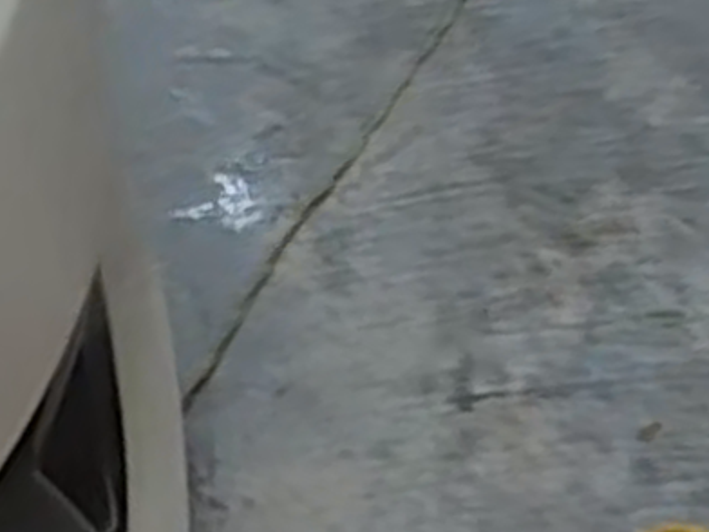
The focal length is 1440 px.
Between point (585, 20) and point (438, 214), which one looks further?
point (585, 20)

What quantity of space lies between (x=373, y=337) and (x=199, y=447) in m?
0.160

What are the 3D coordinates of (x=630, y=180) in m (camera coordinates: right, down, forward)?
(0.231, -0.072, 1.204)

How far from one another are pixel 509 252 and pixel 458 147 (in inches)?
4.56

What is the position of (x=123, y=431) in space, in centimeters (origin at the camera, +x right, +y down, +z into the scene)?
(-12.3, 8.8, 77.5)

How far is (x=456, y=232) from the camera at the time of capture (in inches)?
46.97

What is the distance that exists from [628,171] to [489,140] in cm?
13.3

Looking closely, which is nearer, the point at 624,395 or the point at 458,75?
the point at 624,395

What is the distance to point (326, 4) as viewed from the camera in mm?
1417

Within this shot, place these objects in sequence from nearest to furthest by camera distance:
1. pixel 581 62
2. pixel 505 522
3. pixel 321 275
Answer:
pixel 505 522
pixel 321 275
pixel 581 62

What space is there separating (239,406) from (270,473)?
0.060 metres

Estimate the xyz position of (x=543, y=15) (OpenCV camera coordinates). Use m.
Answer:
(0.182, -0.241, 1.370)

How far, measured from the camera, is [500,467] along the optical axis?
1071mm

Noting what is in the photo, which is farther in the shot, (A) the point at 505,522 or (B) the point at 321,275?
(B) the point at 321,275

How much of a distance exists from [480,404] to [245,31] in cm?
44.4

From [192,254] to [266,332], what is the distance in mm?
144

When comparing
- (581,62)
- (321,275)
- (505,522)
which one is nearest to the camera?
(505,522)

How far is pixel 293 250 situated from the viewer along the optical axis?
1218 millimetres

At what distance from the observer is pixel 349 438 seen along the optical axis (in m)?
1.078

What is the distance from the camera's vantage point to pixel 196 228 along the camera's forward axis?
4.189 feet

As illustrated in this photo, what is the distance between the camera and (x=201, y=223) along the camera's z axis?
1.279 metres

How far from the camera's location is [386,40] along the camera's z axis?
51.55 inches

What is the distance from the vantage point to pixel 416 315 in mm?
1162
